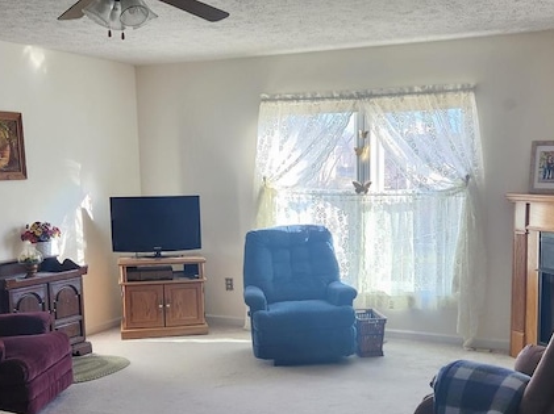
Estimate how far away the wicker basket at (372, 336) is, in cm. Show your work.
Edges: (371, 309), (371, 358)
Physical span ≈ 38.7 cm
Apparent span = 358 - 309 = 49 px
Focal length ≈ 720 px
Distance = focal length · physical span / apparent span = 720 · 38.7 / 49 = 568.7 cm
